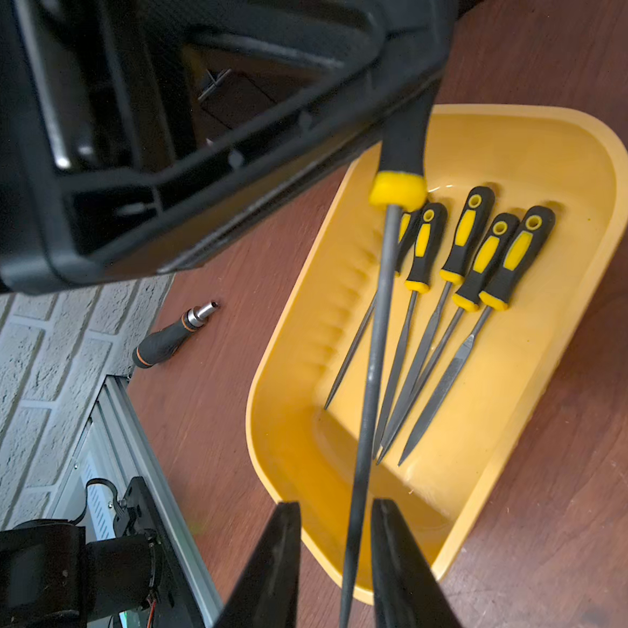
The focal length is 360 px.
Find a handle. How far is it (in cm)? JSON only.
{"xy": [479, 205], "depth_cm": 23.6}
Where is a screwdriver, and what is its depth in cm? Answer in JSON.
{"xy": [536, 227], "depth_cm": 21.2}
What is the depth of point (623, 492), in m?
0.17
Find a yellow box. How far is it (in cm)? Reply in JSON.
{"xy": [539, 153], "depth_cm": 20.0}
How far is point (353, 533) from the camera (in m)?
0.10
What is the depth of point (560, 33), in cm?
24.5
